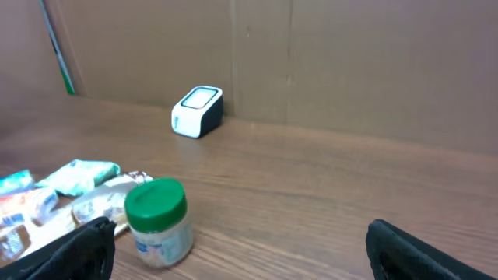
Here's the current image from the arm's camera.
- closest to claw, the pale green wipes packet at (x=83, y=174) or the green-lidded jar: The green-lidded jar
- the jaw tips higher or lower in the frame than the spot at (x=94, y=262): Higher
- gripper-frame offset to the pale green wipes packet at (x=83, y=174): 276 mm left, then 158 mm down, then 285 mm forward
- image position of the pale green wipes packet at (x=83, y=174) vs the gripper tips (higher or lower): Higher
